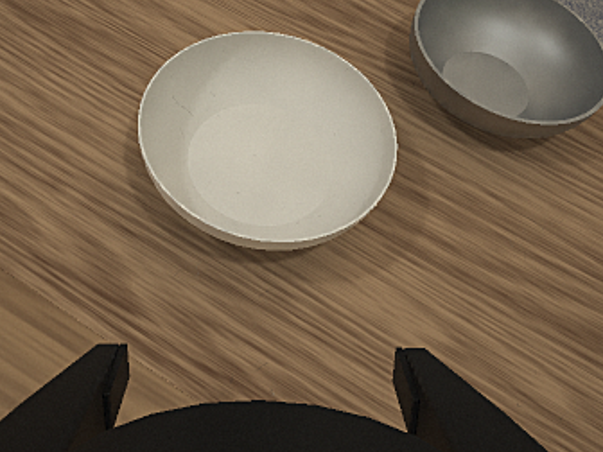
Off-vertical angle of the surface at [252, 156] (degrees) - 90°
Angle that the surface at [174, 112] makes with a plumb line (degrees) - 49°
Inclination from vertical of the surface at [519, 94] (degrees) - 89°
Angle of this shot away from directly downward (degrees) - 31°
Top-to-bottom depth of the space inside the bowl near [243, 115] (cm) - 3.6 centimetres
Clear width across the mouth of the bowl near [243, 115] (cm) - 14.0 centimetres
